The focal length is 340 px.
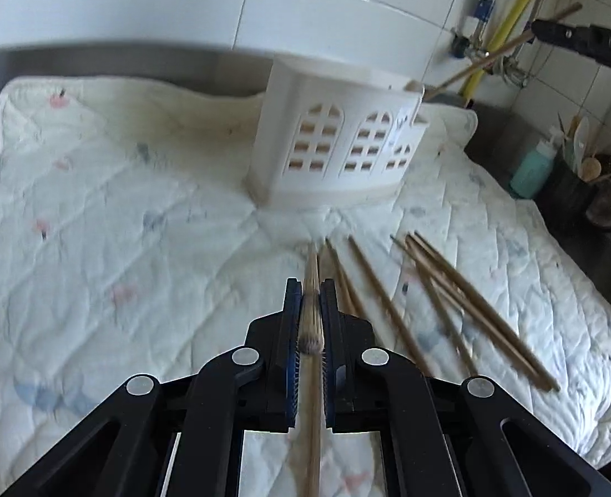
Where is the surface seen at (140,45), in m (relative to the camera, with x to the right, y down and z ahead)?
(-0.195, -0.227, 0.310)

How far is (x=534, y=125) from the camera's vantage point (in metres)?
0.616

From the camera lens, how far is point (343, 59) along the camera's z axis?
443 millimetres

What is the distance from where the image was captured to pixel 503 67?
51.8cm

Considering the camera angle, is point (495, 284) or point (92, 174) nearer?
point (92, 174)

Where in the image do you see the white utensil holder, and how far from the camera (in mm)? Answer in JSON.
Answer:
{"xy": [337, 141], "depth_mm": 311}

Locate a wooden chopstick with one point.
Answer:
[311, 327]

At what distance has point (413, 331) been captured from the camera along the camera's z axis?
0.277 meters

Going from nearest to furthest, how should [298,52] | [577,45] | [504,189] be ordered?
[577,45]
[298,52]
[504,189]

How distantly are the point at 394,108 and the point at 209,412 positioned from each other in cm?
31.9

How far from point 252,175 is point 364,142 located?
0.121 metres

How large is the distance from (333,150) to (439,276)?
16.7 cm

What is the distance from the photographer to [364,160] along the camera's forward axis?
345 mm

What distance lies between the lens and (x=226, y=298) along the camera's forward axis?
25.2 centimetres

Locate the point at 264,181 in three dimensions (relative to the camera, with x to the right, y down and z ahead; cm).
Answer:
(-4.0, -6.5, 32.8)

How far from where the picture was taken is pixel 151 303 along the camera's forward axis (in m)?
0.228

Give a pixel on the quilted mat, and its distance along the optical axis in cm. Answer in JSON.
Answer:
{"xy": [99, 244], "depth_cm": 24.6}

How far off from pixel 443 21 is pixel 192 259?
0.526m

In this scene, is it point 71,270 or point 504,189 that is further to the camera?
point 504,189

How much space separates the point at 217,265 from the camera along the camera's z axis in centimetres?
27.3
